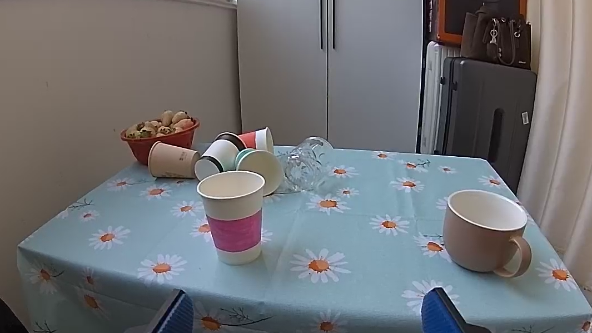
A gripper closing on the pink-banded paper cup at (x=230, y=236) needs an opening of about 6 centimetres.
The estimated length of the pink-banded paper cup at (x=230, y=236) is 11 centimetres.
